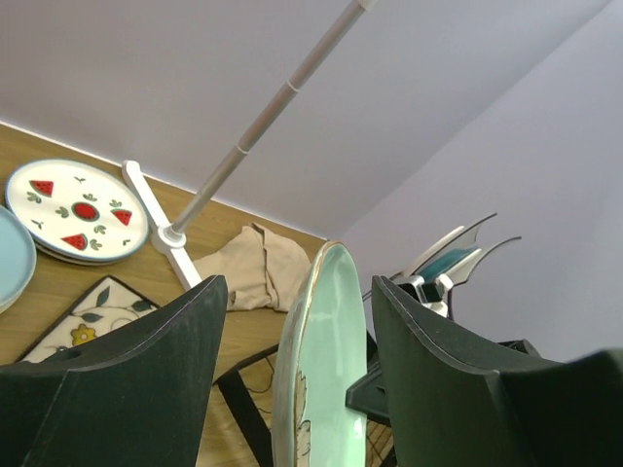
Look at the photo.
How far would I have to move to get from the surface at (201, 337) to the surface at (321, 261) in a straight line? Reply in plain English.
About 0.105 m.
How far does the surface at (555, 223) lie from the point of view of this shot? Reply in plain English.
Approximately 0.825 m.
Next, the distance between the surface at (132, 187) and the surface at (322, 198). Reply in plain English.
I'd say 0.493 m.
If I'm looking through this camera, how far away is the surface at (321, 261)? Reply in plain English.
Around 0.213 m.
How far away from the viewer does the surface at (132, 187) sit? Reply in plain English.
0.722 m or so.
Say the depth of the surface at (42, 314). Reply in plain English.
Close to 0.484 m.
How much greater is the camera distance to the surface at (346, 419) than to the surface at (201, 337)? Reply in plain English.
About 0.185 m.
